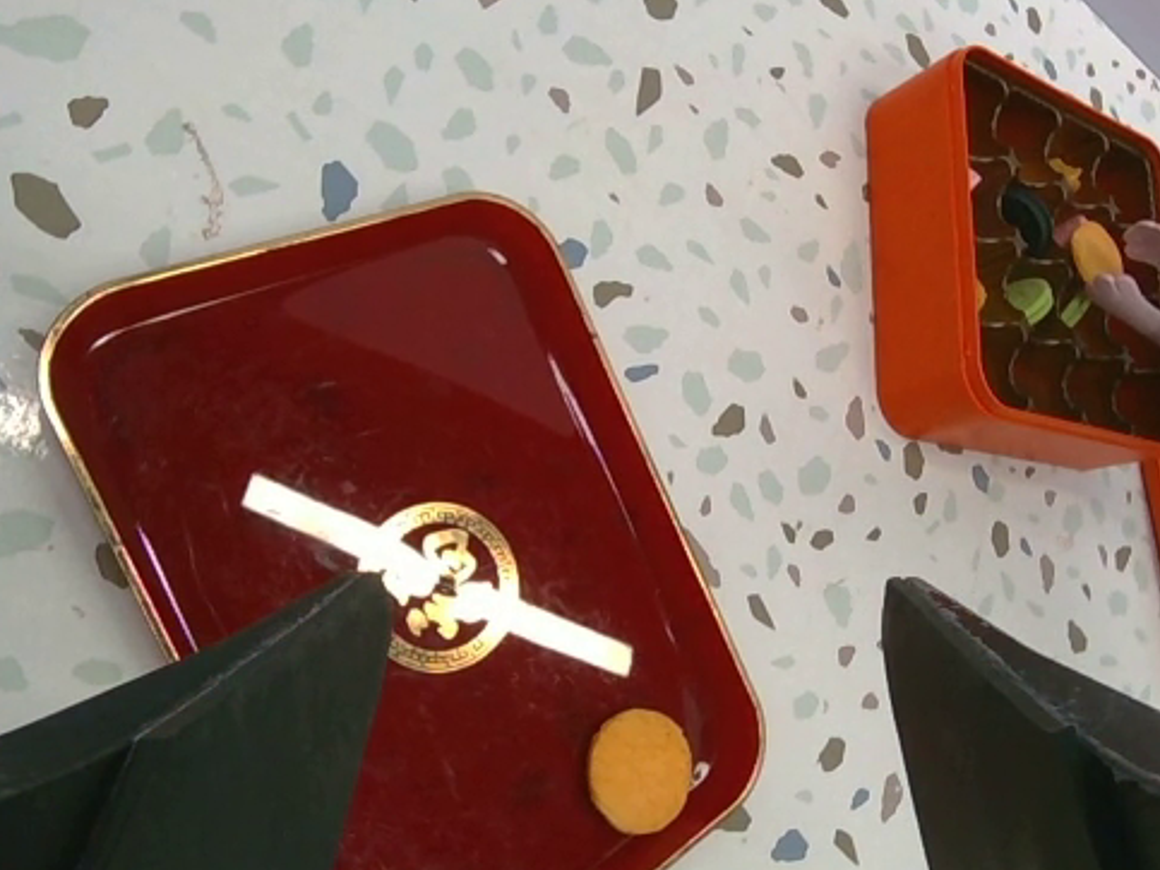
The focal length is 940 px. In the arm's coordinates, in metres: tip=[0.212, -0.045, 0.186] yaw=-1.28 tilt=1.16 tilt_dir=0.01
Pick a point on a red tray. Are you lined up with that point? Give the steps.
Red tray: at (407, 361)
Where the gripper would land if it went straight down: (346, 629)
Gap right in the image ~ 0.012 m
Gap up in the image ~ 0.090 m
Image right, in the arm's axes = (cos(yaw), sin(yaw)) = (cos(-1.28), sin(-1.28)) = (0.287, -0.958)
Image up, in the arm's axes = (-sin(yaw), cos(yaw)) = (0.958, 0.287)
Move = gap right * image right + gap up * image up = 0.012 * (0.287, -0.958) + 0.090 * (0.958, 0.287) = (0.090, 0.014) m
Target = tip + move = (0.212, -0.045) + (0.090, 0.014) = (0.302, -0.031) m
Distance to move = sqrt(0.090**2 + 0.014**2) = 0.091 m
Lined up (within 0.02 m)? 0.091 >= 0.02, so no
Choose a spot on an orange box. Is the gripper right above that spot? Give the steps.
Orange box: at (940, 397)
Where the gripper would land if it went straight down: (346, 629)
Gap right in the image ~ 0.242 m
Gap up in the image ~ 0.106 m
Image right, in the arm's axes = (cos(yaw), sin(yaw)) = (cos(-1.28), sin(-1.28)) = (0.287, -0.958)
Image up, in the arm's axes = (-sin(yaw), cos(yaw)) = (0.958, 0.287)
Move = gap right * image right + gap up * image up = 0.242 * (0.287, -0.958) + 0.106 * (0.958, 0.287) = (0.171, -0.201) m
Target = tip + move = (0.212, -0.045) + (0.171, -0.201) = (0.383, -0.246) m
Distance to move = sqrt(0.171**2 + (-0.201)**2) = 0.264 m
Lined up (within 0.02 m)? 0.264 >= 0.02, so no
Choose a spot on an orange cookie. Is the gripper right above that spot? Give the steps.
Orange cookie: at (640, 753)
Where the gripper would land if it went straight down: (346, 629)
Gap right in the image ~ 0.103 m
Gap up in the image ~ -0.041 m
Image right, in the arm's axes = (cos(yaw), sin(yaw)) = (cos(-1.28), sin(-1.28)) = (0.287, -0.958)
Image up, in the arm's axes = (-sin(yaw), cos(yaw)) = (0.958, 0.287)
Move = gap right * image right + gap up * image up = 0.103 * (0.287, -0.958) + (-0.041) * (0.958, 0.287) = (-0.010, -0.110) m
Target = tip + move = (0.212, -0.045) + (-0.010, -0.110) = (0.202, -0.155) m
Distance to move = sqrt((-0.010)**2 + (-0.110)**2) = 0.110 m
Lined up (within 0.02 m)? 0.110 >= 0.02, so no
